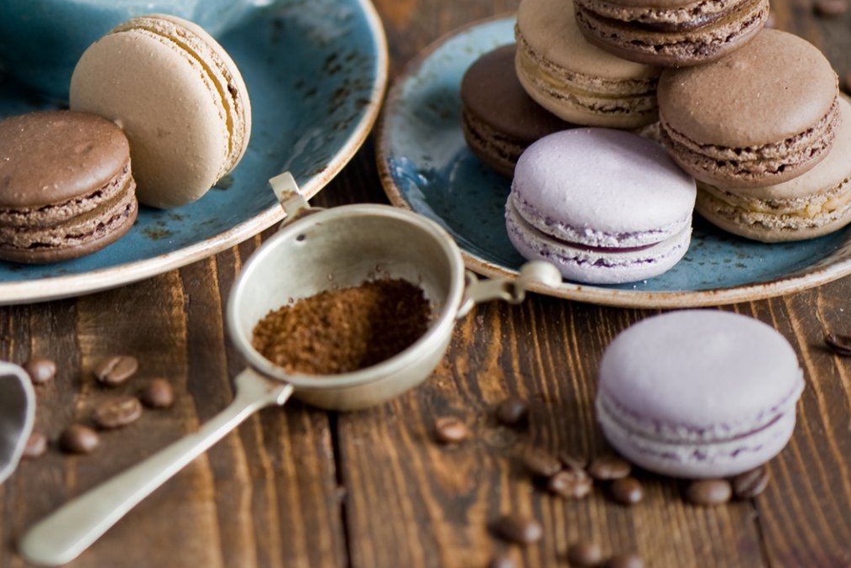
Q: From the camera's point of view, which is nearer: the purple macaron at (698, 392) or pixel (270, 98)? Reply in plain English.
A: That's the purple macaron at (698, 392).
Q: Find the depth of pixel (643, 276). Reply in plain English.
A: Roughly 57.5 cm from the viewpoint.
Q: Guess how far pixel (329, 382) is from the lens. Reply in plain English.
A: About 53.5 cm.
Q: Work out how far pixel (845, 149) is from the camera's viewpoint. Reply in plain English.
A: The camera is 59.1 cm from pixel (845, 149).
